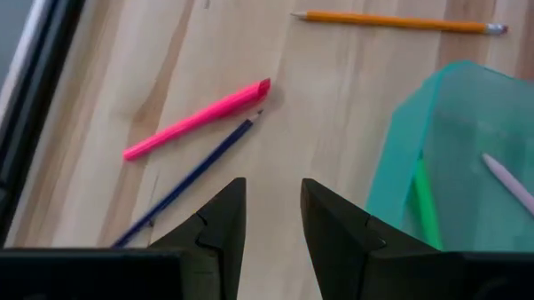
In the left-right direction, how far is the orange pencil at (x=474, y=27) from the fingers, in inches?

Best guess: 7.4 in right.

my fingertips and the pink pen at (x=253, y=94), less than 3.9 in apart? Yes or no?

no

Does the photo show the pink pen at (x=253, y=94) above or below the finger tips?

The pink pen at (x=253, y=94) appears above the finger tips in the photo.

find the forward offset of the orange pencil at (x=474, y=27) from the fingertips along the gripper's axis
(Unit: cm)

17.7 cm more.

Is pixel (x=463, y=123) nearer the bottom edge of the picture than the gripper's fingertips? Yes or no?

No.

